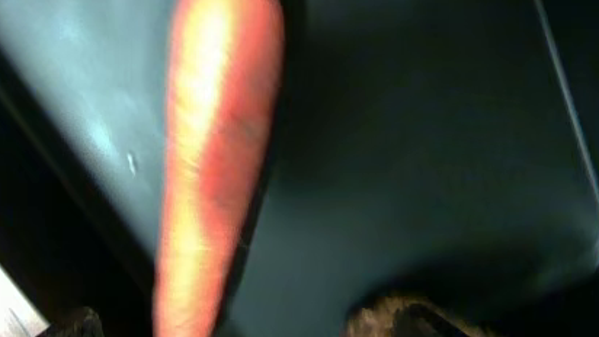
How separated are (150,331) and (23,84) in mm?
101

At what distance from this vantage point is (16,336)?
7.00 inches

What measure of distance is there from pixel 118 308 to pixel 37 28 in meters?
0.101

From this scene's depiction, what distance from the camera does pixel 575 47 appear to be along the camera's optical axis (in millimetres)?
159

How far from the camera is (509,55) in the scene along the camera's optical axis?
0.529 feet

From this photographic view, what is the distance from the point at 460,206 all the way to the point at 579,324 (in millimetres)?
61

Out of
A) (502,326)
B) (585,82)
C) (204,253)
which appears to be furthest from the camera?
(502,326)

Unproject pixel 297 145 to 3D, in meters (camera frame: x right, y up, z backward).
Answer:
(-0.001, 0.008, -0.164)

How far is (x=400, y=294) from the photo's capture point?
0.619 ft

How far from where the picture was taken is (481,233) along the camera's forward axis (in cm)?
18.4

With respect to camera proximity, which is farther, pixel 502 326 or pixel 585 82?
pixel 502 326

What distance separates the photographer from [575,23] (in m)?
0.154

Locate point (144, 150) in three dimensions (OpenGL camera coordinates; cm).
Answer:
(-5.4, 0.6, -15.8)

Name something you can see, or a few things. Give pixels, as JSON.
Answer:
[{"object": "small orange carrot", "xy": [210, 148]}]

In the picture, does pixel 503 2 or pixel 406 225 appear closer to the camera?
pixel 503 2

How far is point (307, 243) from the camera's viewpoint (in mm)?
178

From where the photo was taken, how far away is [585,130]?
0.564 ft

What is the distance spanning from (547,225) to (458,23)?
0.085 m
